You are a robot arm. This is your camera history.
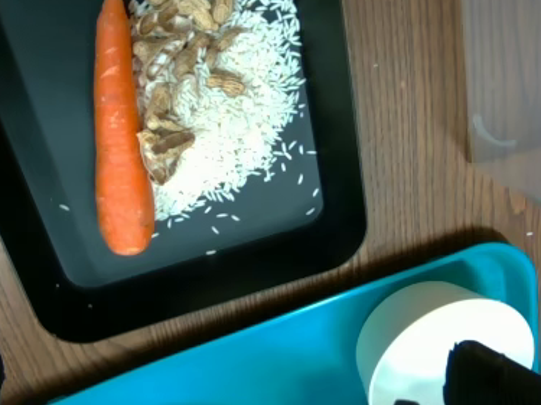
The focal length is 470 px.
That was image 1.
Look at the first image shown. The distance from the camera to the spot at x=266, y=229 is 0.300 metres.
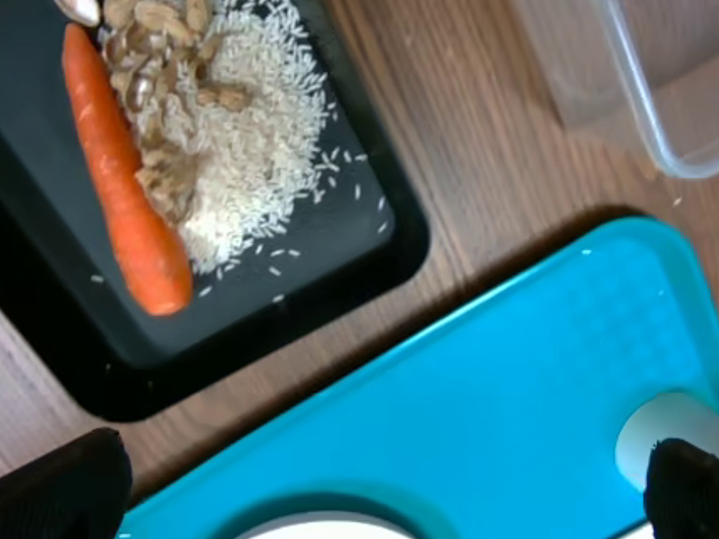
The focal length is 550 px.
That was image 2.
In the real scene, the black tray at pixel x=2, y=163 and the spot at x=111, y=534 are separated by 0.233 metres, point to point.
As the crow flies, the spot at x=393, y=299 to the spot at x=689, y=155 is 0.164 metres.
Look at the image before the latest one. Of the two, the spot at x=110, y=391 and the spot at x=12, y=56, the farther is the spot at x=110, y=391.
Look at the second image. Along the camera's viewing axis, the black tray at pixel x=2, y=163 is 0.265 metres out.
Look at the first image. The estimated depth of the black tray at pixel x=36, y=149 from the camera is 0.242 metres.
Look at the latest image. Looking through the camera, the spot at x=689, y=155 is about 0.209 metres away.
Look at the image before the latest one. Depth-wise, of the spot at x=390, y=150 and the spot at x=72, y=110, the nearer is the spot at x=72, y=110.
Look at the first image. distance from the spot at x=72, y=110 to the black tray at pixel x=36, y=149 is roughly 0.029 metres
